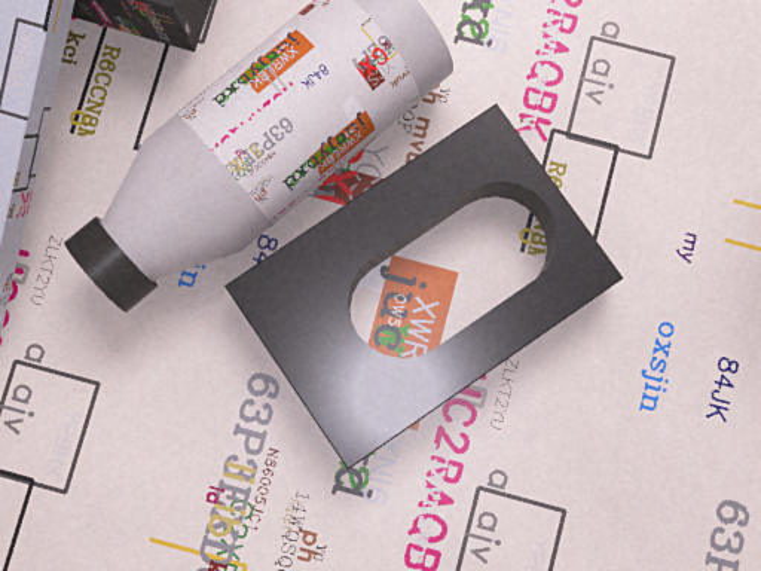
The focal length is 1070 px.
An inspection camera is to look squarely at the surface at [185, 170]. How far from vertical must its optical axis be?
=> 3°.
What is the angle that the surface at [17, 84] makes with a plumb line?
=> 72°.
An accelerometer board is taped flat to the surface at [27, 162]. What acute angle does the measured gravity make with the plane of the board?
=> 0°.
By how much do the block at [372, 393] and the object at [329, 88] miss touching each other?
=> 0.007 m.
